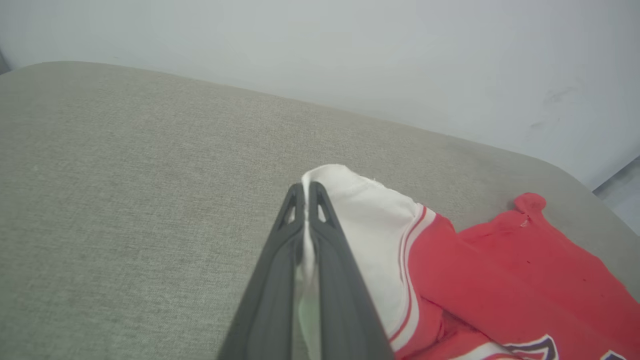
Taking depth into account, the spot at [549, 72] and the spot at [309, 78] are 24.4 in apart.
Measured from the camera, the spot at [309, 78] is 23.4 in away.
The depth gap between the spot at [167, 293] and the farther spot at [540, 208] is 6.0 in.
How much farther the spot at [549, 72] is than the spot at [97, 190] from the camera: 15.8 in.
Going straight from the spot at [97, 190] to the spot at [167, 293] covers 4.5 in.
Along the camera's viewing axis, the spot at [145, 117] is 11.4 in out.
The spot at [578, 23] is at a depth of 20.7 in.
